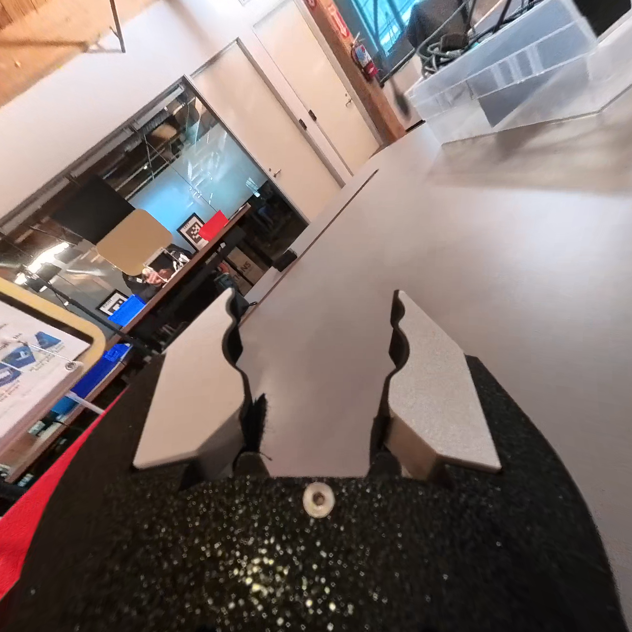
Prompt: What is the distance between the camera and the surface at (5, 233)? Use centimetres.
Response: 284 centimetres

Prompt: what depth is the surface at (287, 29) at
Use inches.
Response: 151 inches

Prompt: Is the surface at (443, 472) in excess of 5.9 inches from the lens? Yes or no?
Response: no

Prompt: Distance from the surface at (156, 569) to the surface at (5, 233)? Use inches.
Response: 174 inches

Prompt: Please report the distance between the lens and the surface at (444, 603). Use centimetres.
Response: 4 centimetres

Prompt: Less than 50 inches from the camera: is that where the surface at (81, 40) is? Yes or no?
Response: no

